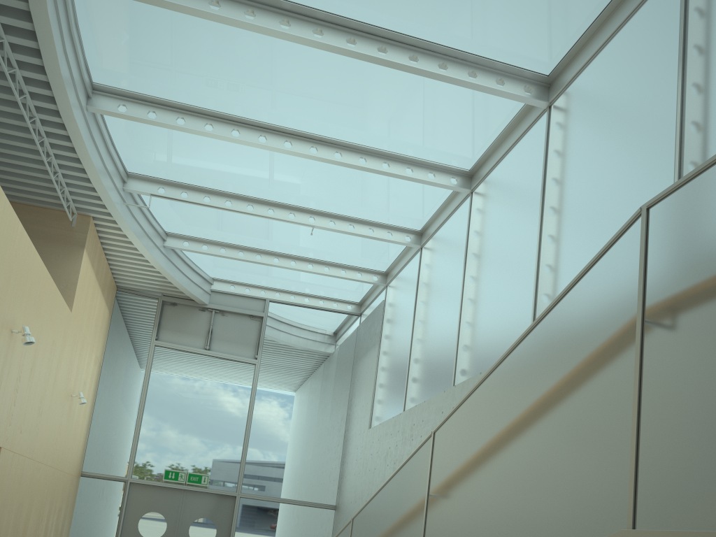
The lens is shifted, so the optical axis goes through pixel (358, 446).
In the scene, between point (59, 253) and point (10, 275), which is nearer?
point (10, 275)

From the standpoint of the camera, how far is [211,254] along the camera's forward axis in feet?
32.7

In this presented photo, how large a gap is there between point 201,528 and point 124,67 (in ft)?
24.3

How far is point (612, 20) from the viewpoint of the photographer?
500 cm

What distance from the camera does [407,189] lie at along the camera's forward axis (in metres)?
7.96

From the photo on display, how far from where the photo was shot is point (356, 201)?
836 centimetres

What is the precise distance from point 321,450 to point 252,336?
8.66 ft

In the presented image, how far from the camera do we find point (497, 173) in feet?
22.5

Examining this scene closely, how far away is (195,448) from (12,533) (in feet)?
14.6

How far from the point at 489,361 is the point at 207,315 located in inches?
277

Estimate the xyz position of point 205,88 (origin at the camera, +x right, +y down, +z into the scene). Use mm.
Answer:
(-1603, -3772, 6262)

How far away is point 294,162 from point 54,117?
2.70 m

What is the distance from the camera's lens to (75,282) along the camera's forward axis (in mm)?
8132

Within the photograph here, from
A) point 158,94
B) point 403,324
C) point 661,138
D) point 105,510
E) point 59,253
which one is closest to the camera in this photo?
point 661,138

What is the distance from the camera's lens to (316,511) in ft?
38.3

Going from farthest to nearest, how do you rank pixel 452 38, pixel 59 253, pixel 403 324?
1. pixel 403 324
2. pixel 59 253
3. pixel 452 38

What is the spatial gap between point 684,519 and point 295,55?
596cm

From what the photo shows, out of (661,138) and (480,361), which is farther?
(480,361)

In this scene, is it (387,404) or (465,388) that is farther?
(387,404)

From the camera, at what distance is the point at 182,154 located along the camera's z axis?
7475mm

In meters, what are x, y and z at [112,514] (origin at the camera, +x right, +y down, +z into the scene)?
(-4.40, 1.23, 10.66)

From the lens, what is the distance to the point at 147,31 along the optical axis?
554 centimetres

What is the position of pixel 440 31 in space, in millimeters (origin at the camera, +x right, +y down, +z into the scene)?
(738, -3725, 5338)
